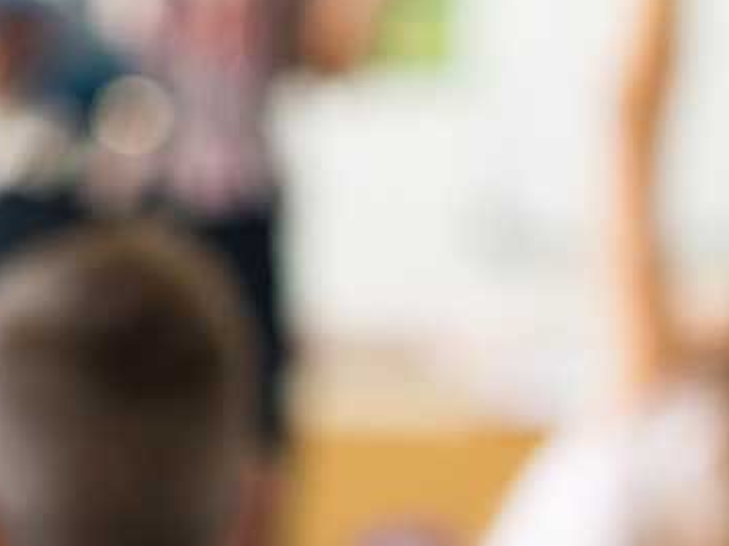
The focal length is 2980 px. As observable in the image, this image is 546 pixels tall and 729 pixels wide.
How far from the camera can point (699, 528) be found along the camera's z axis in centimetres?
275

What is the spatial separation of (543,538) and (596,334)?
23cm

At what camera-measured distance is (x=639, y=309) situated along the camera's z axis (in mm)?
2758

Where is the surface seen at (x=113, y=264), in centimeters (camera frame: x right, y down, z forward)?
(-14, 0, 174)

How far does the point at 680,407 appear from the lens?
9.18 feet

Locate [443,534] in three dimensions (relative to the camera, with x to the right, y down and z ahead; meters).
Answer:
(0.12, 0.43, 4.98)

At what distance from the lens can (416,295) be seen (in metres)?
5.83

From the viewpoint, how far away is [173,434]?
5.51 ft

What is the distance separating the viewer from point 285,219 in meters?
3.81

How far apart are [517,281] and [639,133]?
10.6 feet

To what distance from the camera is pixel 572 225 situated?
5802 mm

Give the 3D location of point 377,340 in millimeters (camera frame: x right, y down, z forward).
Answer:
(21, 129, 5793)

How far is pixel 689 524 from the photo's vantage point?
9.01 ft

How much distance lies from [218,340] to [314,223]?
411 centimetres

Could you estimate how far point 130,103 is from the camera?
3715 mm
